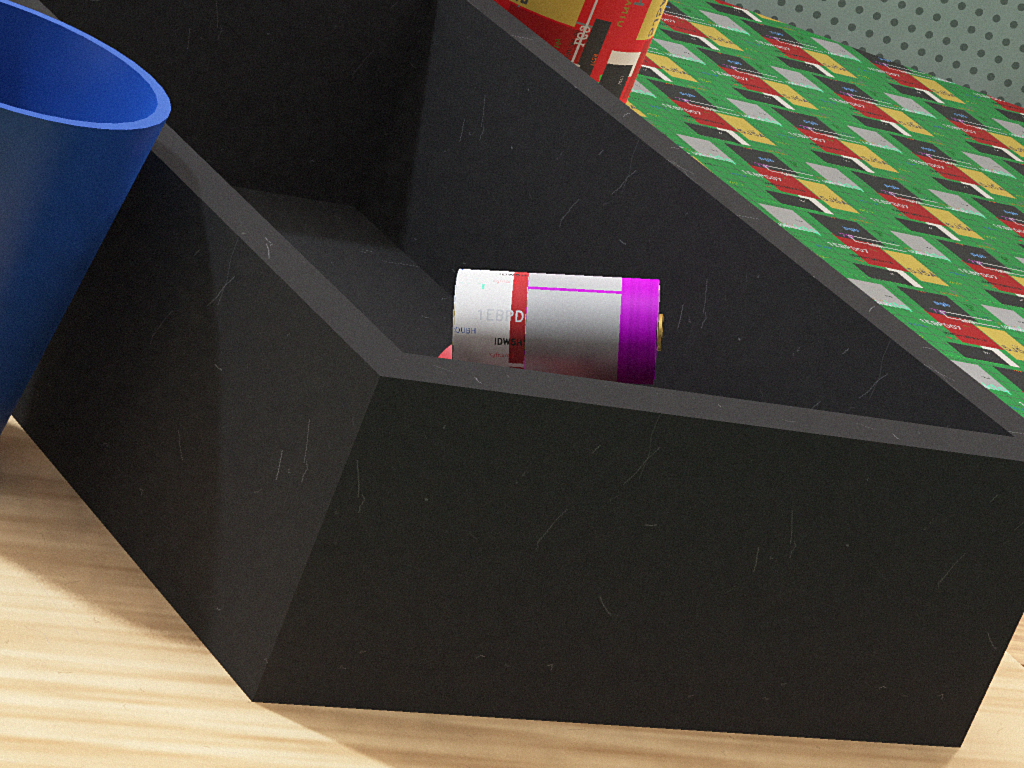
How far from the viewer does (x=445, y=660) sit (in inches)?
29.85

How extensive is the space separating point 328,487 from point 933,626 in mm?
175

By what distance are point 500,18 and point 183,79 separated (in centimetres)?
9.0

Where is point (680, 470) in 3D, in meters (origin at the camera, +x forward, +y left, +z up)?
(0.767, -0.036, -0.018)

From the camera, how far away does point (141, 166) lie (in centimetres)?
76.9

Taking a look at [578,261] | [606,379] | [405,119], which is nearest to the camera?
[606,379]

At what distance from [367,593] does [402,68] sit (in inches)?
13.11

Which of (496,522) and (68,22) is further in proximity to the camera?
(68,22)

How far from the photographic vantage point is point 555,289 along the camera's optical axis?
89.0 centimetres

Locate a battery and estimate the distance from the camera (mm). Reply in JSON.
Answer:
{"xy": [559, 324], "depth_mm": 886}

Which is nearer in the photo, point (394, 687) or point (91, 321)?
point (394, 687)

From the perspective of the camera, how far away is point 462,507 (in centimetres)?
74.0

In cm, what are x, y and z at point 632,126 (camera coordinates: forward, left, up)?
(96.5, -3.2, 6.8)

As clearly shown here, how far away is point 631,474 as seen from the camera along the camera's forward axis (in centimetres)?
76.0

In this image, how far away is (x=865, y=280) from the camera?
357.6 cm

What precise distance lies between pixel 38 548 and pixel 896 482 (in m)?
0.188

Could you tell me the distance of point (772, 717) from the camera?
81.8cm

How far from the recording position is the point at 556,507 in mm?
754
